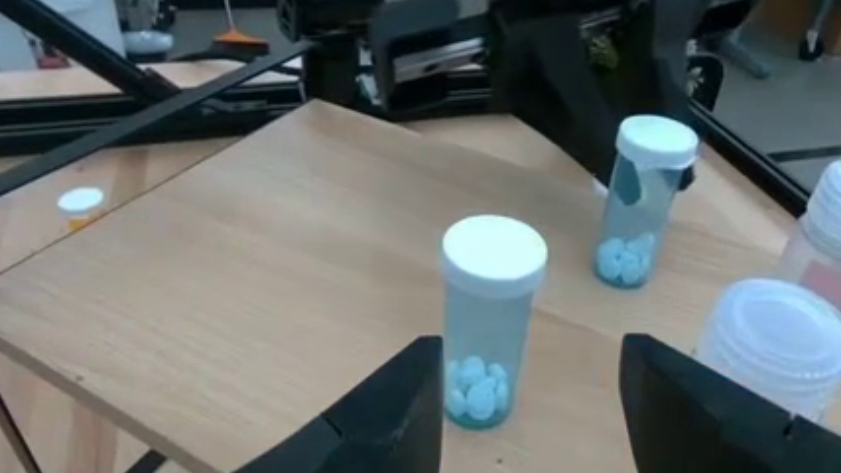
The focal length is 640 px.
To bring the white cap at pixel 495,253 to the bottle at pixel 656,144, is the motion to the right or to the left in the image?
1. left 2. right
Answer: 2.
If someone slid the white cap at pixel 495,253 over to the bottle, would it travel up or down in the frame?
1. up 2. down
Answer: 1.
